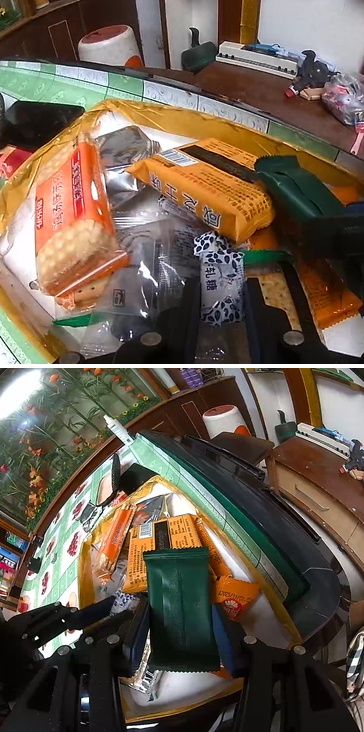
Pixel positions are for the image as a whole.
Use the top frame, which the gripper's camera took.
the small blue-and-white wrapped candy seen at 220,280 width (real) - 20 mm.
